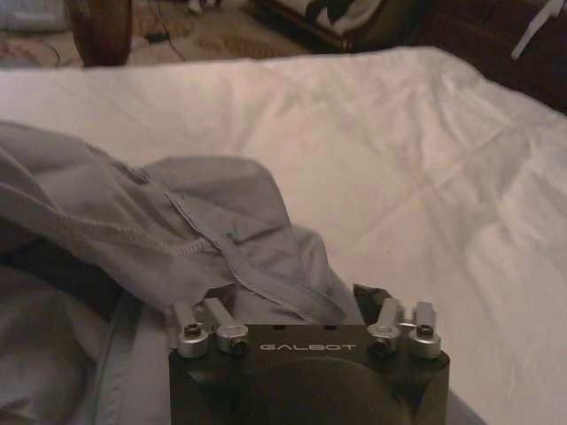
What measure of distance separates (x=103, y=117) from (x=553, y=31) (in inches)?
105.86

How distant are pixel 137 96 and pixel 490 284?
46.1cm

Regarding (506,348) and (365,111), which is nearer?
(506,348)

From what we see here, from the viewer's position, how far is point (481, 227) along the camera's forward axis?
1.436ft

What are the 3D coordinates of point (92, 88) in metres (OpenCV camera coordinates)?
(-0.223, -0.150, 0.411)

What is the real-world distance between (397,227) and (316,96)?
12.04 inches

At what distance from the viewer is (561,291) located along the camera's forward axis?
0.380 metres

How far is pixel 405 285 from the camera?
0.329 m

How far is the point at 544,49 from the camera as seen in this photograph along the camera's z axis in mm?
2120

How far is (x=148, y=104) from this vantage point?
0.423m

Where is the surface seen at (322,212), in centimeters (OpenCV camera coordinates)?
(4.5, -0.3, 36.9)

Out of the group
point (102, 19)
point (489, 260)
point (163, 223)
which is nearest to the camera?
point (163, 223)

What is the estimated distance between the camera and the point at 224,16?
3.071m

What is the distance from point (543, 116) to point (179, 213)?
46.42 inches

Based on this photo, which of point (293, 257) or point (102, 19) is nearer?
point (293, 257)

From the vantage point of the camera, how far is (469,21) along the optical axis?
2.317 metres

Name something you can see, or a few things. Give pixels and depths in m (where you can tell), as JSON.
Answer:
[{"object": "cloth partly covers", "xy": [301, 305]}, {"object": "clothes", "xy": [221, 266], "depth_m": 0.250}]

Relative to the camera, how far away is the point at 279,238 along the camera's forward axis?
0.289 metres
